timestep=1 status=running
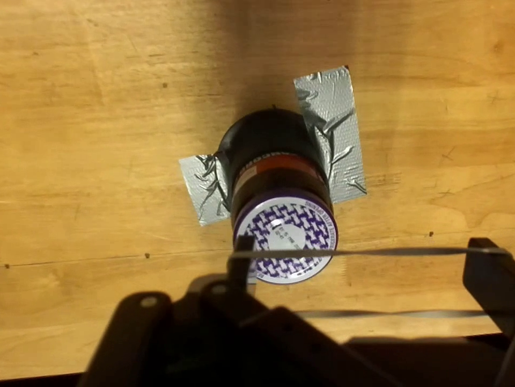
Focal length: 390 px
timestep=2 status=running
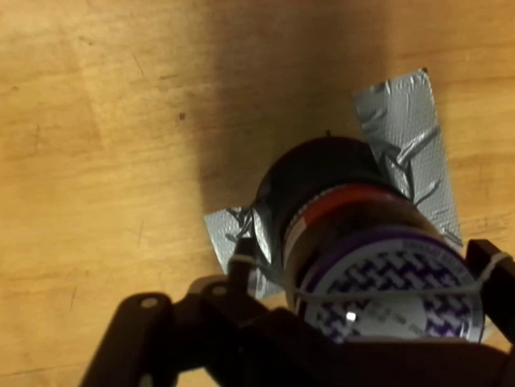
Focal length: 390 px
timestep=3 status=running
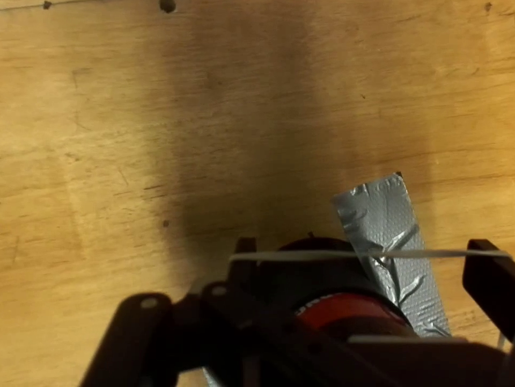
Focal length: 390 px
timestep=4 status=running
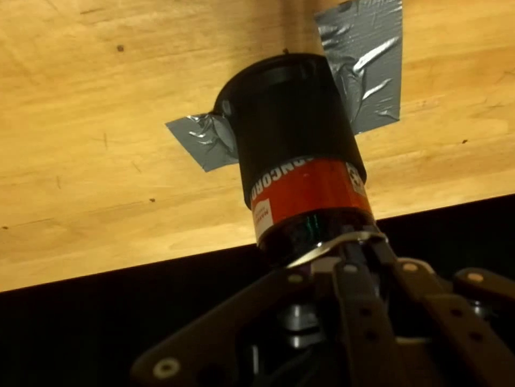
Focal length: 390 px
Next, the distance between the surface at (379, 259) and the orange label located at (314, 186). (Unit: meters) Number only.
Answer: 0.075
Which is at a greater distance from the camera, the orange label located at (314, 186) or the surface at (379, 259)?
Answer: orange label located at (314, 186)
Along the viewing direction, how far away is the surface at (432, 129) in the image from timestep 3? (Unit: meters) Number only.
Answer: 0.246
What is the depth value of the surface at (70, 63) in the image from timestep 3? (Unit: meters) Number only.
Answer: 0.240
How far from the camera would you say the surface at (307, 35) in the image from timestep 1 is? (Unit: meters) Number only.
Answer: 0.316
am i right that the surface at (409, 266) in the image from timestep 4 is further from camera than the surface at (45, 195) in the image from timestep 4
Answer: no
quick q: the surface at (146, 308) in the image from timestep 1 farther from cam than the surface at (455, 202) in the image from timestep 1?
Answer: no
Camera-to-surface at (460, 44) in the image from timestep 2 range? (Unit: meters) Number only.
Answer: 0.229
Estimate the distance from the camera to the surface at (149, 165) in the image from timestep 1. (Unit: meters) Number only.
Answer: 0.363
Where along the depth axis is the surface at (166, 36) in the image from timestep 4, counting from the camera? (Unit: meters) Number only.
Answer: 0.216
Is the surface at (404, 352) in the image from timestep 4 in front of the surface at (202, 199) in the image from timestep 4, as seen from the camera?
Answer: yes
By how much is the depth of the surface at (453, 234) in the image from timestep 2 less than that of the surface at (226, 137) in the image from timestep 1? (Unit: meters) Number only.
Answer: 0.086
